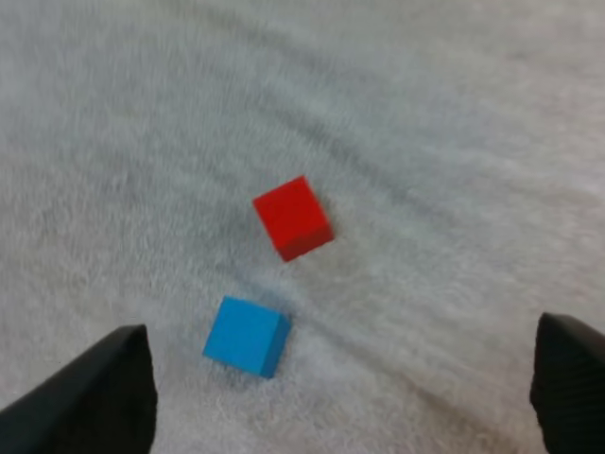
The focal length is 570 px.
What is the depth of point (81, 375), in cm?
8.6
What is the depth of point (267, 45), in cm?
45.8
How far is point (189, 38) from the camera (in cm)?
46.9
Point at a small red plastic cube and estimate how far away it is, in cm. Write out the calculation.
Pixel: (293, 217)
Edge pixels: (278, 187), (309, 250)
Span in pixels = sqrt((309 - 278)^2 + (250 - 187)^2) = 70 px
Physical span: about 4.9 cm
Depth = focal length * physical span / span in pixels = 570 * 4.9 / 70 = 39.9 cm
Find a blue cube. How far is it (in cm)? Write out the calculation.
Pixel: (247, 340)
Edge pixels: (236, 367), (259, 305)
Span in pixels = sqrt((259 - 236)^2 + (367 - 305)^2) = 66 px
Physical span: about 3.9 cm
Depth = focal length * physical span / span in pixels = 570 * 3.9 / 66 = 33.7 cm
